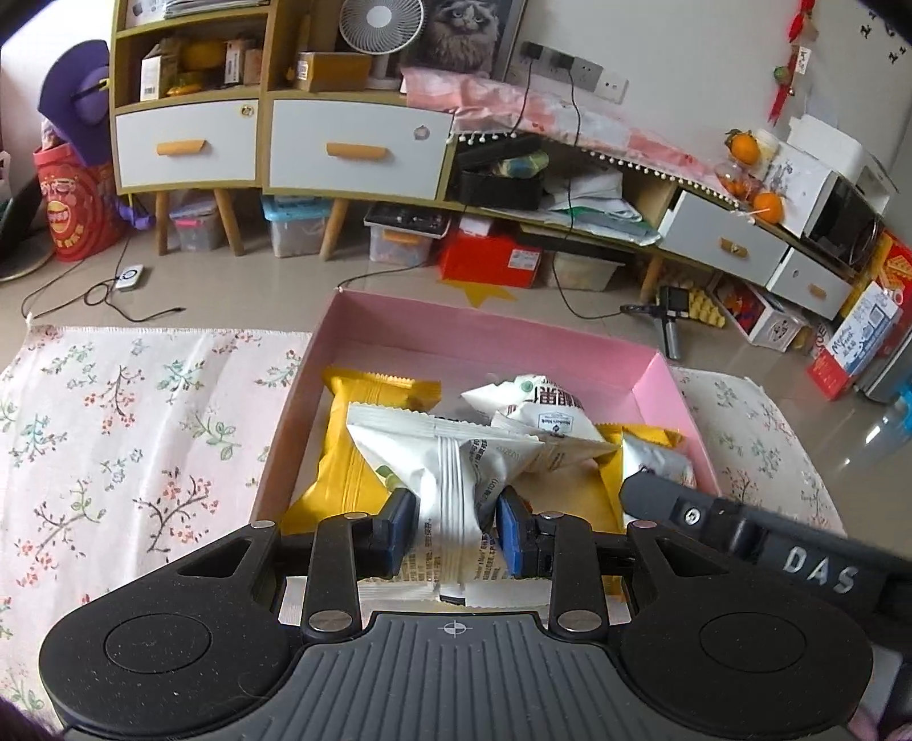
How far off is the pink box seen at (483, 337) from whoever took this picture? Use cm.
30.8

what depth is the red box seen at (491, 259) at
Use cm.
96.8

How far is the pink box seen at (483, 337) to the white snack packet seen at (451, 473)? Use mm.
192

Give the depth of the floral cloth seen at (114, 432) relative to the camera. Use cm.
20.8

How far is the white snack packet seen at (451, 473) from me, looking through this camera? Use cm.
13.0

